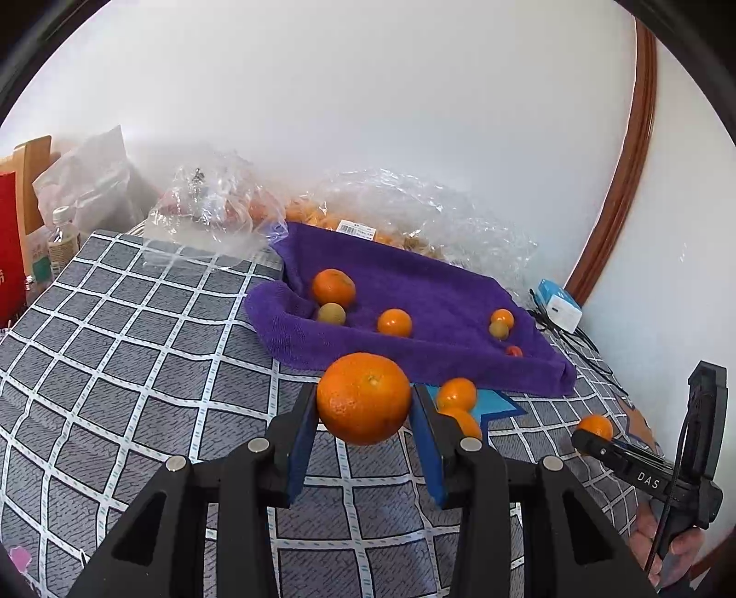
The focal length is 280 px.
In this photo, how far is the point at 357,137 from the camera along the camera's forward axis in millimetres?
425

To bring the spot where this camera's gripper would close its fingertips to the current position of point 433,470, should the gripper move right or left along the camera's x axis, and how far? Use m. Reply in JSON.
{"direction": "right", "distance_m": 0.021}

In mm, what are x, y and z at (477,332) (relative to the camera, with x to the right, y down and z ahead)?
(138, 15, 325)

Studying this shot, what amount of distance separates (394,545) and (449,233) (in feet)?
1.542

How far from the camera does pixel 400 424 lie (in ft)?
0.352

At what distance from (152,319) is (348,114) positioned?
17.54 inches

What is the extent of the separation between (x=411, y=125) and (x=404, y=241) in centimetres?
22.4

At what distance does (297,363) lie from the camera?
0.197 meters

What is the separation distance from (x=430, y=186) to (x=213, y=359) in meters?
0.413

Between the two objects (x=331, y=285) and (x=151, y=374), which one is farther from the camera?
(x=331, y=285)

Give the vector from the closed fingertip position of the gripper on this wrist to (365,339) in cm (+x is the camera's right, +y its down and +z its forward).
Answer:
(0.1, -2.2, 6.6)

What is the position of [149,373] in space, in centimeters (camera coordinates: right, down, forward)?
(-13.9, 3.5, 14.2)

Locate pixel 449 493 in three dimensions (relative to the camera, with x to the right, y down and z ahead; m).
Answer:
(0.023, 0.046, 0.063)

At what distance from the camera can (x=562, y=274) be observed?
630 millimetres

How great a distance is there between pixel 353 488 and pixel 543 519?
0.363ft

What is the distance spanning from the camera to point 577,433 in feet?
0.597

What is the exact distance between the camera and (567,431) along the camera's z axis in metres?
0.231

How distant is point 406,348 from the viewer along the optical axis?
0.681 feet

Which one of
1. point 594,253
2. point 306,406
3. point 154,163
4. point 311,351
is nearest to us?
point 306,406

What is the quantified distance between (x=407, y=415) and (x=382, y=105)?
50.8 centimetres

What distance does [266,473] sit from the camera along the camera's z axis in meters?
0.068

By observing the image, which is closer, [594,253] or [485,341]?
[485,341]

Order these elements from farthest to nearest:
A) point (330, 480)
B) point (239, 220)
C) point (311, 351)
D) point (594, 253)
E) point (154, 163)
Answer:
point (594, 253) → point (154, 163) → point (239, 220) → point (311, 351) → point (330, 480)

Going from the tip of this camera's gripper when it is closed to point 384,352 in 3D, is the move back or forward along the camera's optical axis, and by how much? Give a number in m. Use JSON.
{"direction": "forward", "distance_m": 0.073}

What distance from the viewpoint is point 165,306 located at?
0.634 ft

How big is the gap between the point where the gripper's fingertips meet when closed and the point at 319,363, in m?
0.075

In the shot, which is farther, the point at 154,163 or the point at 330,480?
the point at 154,163
